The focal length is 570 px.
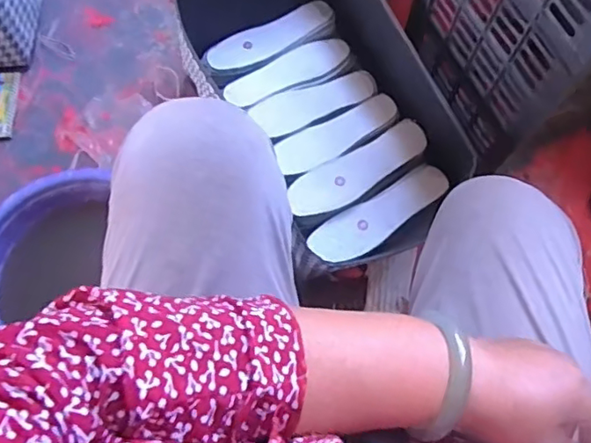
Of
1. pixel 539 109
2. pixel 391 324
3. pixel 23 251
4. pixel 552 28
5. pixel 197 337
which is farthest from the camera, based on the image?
pixel 23 251

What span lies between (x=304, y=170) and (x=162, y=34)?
0.399 meters

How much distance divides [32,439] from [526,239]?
0.408 meters

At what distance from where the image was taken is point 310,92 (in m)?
0.896

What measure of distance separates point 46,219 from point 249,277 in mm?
510

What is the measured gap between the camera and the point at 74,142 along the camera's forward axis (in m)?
0.916

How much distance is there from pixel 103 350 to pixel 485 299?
318mm

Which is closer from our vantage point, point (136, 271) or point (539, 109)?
point (136, 271)

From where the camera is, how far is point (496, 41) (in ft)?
2.325

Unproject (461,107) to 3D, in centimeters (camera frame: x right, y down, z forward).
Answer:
(25.9, -17.9, 87.4)

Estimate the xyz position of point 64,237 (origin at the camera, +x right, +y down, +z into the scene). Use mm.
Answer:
(-326, 21, 826)

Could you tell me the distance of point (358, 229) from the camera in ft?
2.706

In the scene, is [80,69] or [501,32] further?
[80,69]

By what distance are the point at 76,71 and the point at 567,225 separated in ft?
2.647

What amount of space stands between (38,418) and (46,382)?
0.015 m

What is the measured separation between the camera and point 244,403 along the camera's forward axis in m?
0.290

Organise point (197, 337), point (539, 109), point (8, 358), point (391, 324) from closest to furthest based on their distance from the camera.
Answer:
point (8, 358), point (197, 337), point (391, 324), point (539, 109)

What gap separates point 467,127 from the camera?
2.865ft

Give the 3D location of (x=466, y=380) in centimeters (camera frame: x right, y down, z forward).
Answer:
(9.7, 8.9, 32.8)

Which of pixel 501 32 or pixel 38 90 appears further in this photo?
pixel 38 90

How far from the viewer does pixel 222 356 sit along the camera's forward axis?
0.294m

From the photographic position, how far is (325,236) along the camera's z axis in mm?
815

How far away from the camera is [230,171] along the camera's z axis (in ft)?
1.344
